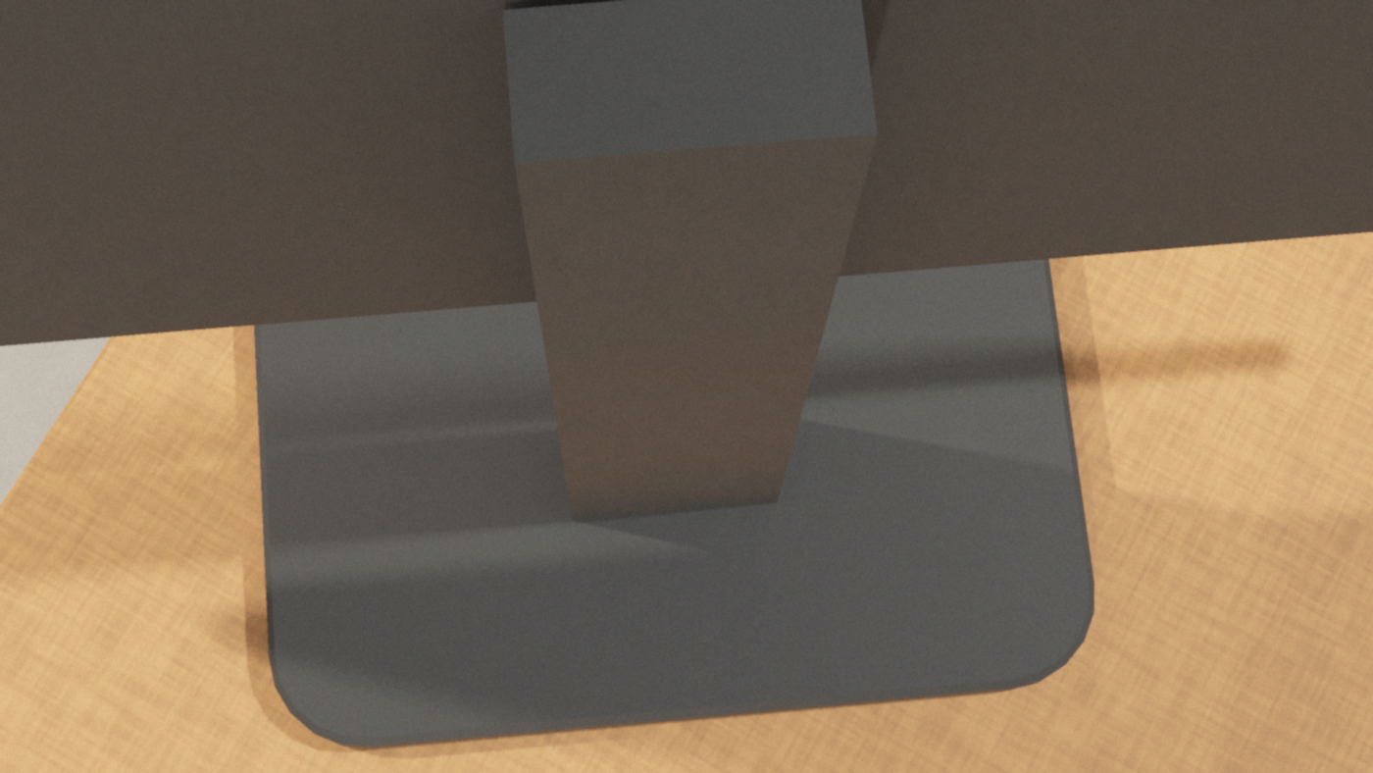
The vector from the monitor at (654, 313) to point (1070, 461) has a length of 21.8 centimeters.
Relative to the camera, the monitor at (654, 313) sits at a depth of 41.8 centimeters.
Along the camera's viewing axis, point (1287, 461) is 61.5 centimeters out.
Along the camera's viewing axis, point (788, 205) is 36.6 centimeters out.
Point (327, 715) appears at a camera distance of 58.2 centimeters.
The distance between the lens and point (197, 435) is 61.1 centimeters.
